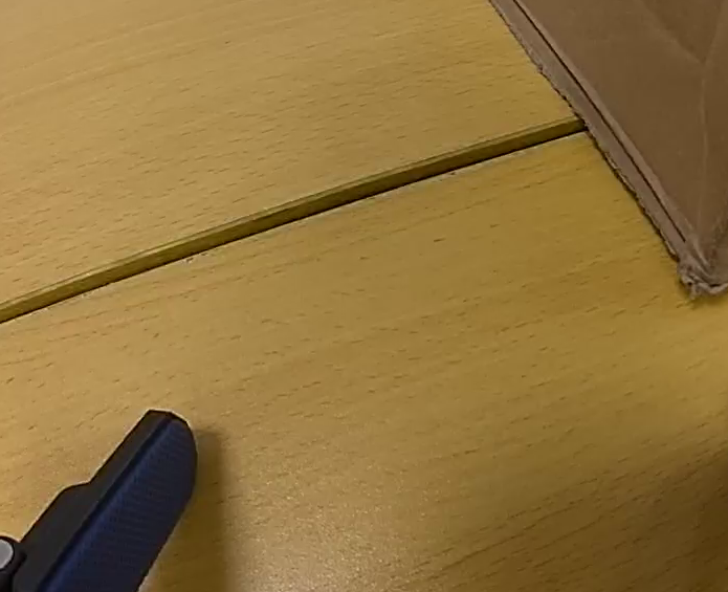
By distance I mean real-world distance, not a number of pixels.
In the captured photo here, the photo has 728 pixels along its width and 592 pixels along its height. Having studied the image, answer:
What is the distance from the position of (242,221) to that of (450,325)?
0.06 meters

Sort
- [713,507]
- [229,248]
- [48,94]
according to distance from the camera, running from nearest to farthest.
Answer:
[713,507]
[229,248]
[48,94]

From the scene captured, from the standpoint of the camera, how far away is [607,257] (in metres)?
0.14

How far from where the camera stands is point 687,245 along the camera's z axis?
12.3cm

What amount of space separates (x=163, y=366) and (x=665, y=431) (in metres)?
0.11

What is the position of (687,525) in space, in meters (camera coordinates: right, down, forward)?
(0.059, 0.045, 0.107)

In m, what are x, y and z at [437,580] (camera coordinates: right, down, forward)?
(0.012, 0.052, 0.110)

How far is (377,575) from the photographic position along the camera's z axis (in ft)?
0.37

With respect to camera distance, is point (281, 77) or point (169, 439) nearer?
point (169, 439)

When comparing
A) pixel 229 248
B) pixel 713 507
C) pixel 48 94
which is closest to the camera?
pixel 713 507

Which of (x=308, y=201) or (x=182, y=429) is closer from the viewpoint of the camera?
(x=182, y=429)

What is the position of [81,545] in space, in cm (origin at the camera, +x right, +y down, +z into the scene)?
(-4.0, 3.5, 8.0)

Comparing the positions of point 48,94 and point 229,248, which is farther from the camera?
point 48,94

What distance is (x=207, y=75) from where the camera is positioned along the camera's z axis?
0.612 ft

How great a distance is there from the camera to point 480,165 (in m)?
0.16

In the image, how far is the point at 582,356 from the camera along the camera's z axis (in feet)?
0.42

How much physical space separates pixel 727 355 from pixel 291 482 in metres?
0.09

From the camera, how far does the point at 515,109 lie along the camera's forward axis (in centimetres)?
16.4

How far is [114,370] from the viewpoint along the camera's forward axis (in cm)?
14.0

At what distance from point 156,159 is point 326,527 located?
10.9 cm

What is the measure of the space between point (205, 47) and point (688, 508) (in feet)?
0.61

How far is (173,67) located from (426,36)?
0.265 feet

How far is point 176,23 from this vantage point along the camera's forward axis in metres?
0.20
